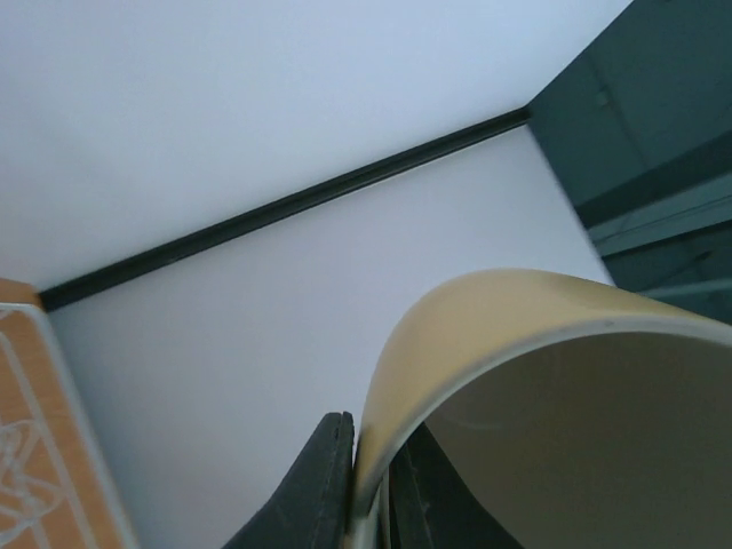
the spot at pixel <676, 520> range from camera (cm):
11.7
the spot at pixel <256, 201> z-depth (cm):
75.2
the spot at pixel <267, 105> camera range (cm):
48.0
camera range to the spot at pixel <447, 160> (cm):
87.5
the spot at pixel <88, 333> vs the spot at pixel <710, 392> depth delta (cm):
62.4
